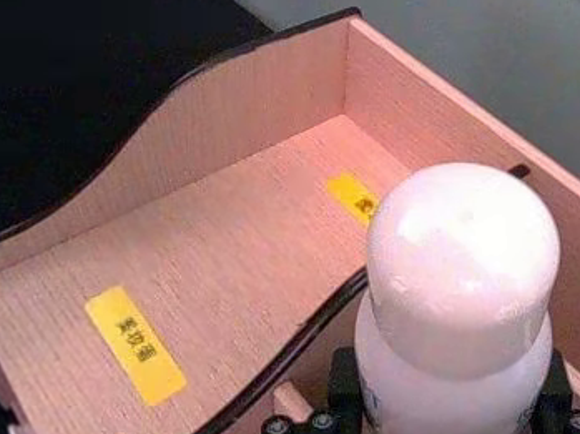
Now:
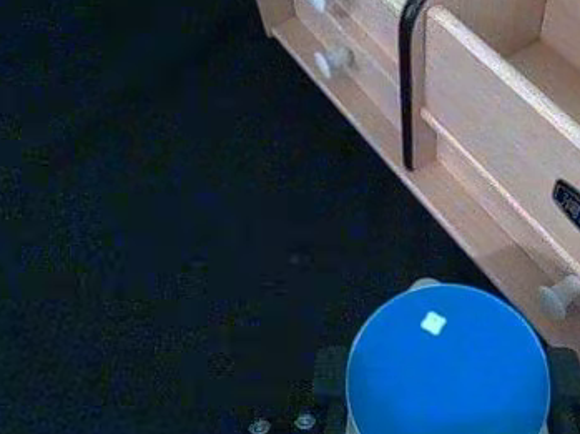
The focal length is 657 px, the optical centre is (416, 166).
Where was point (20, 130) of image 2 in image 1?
out of view
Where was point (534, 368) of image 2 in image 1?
out of view
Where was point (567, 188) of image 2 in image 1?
out of view
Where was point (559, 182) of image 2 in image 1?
out of view
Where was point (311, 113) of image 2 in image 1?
out of view
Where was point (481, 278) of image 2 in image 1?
out of view
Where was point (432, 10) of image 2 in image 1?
out of view
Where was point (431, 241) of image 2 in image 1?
out of view
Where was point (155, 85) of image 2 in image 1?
out of view
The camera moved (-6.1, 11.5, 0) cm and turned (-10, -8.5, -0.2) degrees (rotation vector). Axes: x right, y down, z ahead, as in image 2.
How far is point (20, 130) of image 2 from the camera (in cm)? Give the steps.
Same point in image 1: out of view, so can't triangulate
Estimated depth ≈ 28.5 cm
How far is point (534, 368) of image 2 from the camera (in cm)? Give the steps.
Same point in image 1: out of view, so can't triangulate
Estimated depth ≈ 17.7 cm
